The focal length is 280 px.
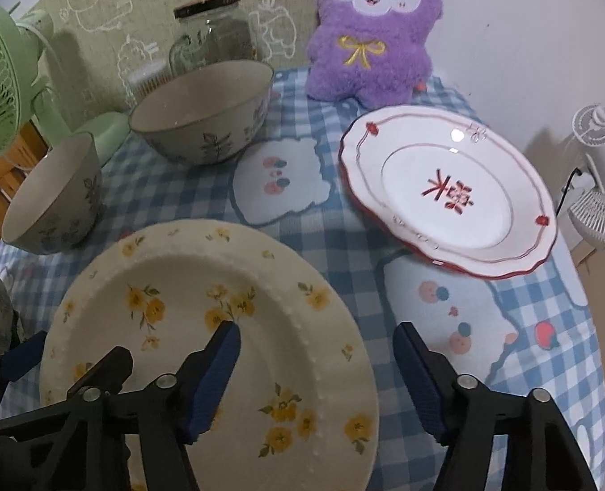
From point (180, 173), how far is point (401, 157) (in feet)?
0.639

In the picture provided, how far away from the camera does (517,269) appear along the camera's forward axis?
4.78 inches

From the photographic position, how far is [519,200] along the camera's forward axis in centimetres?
17.1

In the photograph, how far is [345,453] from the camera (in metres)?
0.086

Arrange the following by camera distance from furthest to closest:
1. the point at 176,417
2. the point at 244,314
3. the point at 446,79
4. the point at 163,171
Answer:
1. the point at 446,79
2. the point at 163,171
3. the point at 244,314
4. the point at 176,417

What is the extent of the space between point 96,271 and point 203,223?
8.2 centimetres

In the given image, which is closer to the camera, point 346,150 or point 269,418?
point 269,418

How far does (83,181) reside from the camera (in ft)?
0.518

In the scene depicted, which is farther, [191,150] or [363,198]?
[191,150]

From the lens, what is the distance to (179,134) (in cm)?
16.0

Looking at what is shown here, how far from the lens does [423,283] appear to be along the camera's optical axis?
0.158 metres

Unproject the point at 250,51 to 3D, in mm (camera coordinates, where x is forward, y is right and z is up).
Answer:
(246, -60, 215)

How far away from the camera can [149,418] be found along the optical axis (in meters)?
0.056

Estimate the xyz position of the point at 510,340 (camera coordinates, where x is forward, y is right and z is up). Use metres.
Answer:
(0.130, 0.132, -0.059)

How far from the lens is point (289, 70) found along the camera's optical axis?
1.062 ft

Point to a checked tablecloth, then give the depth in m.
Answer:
(349, 256), 0.171 m

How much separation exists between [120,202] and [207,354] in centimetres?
21.0

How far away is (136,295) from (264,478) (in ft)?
0.418

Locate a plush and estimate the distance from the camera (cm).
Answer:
(374, 29), 19.3 cm
